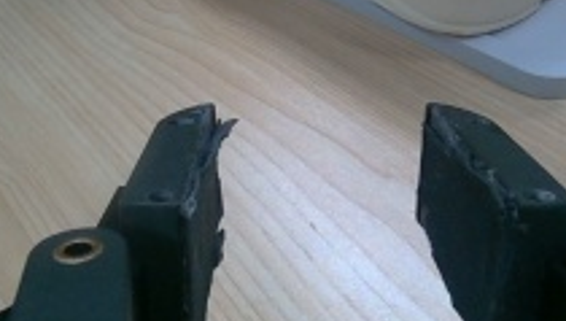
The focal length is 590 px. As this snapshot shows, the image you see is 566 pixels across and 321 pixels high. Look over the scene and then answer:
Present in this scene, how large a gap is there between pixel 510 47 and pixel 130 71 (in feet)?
0.574

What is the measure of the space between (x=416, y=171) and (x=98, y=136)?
5.65 inches

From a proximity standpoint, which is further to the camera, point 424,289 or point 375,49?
point 375,49

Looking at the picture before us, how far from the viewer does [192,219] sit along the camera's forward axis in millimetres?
75

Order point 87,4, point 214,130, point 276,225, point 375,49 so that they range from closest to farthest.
point 214,130
point 276,225
point 375,49
point 87,4

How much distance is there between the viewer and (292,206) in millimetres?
225

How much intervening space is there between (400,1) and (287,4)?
0.079m

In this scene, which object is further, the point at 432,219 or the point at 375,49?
the point at 375,49

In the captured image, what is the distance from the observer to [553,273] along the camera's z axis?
0.246 feet

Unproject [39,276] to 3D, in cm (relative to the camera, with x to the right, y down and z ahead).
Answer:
(-2.7, 1.3, 6.5)

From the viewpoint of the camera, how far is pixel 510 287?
0.077 meters

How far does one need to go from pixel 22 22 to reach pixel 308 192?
0.698ft

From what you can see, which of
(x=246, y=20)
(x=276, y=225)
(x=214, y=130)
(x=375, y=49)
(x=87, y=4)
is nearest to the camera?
(x=214, y=130)

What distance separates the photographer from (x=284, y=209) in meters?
0.225

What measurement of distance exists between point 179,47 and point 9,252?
12.2 centimetres

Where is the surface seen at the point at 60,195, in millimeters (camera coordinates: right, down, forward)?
(-96, 15, 253)

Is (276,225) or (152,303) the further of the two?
(276,225)

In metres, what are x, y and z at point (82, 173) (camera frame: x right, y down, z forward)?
(-0.088, 0.006, 0.257)

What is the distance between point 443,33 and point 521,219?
0.181 meters

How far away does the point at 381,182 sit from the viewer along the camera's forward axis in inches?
8.76

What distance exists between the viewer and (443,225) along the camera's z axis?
3.75 inches

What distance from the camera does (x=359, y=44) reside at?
0.265 m

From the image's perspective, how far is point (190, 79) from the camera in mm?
275
